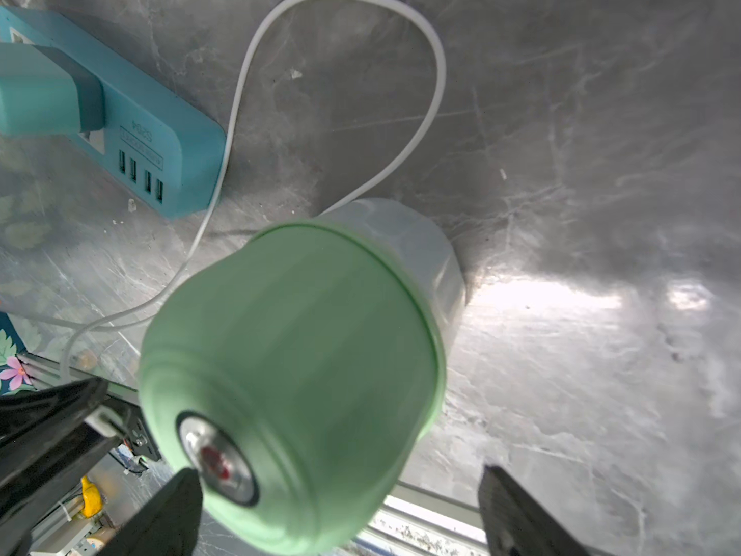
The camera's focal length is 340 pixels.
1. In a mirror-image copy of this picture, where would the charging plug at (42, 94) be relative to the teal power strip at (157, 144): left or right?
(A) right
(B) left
A
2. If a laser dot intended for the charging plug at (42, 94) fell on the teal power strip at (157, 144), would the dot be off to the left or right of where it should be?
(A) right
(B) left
A
